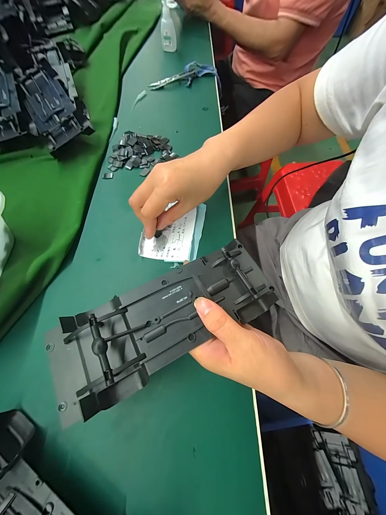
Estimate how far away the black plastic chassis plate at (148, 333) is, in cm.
15.5
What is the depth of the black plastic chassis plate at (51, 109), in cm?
30.3
